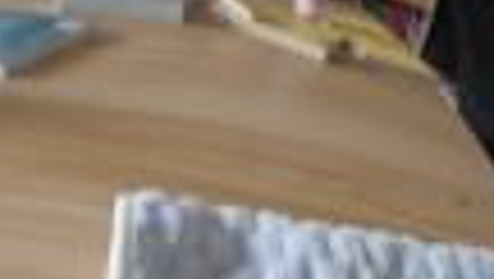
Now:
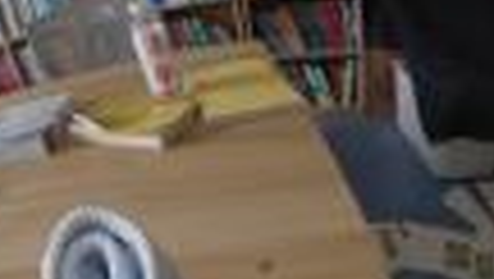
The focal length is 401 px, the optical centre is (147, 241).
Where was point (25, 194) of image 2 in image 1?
[162, 49]
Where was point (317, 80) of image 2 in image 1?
hidden
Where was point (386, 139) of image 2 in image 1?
hidden
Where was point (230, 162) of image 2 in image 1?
[395, 99]
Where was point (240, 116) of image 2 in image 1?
[388, 65]
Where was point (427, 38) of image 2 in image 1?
[486, 78]
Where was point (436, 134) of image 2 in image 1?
hidden
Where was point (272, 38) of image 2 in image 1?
hidden
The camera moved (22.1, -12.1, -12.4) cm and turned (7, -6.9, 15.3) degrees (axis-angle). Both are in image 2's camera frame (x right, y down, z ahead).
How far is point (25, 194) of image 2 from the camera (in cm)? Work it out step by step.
Match in image 1: (162, 49)
Lens distortion: too large to triangulate
Depth by eye ≈ 63.8 cm
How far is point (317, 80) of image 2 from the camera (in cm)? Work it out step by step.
Match in image 1: hidden, so can't triangulate
Depth by eye ≈ 182.5 cm
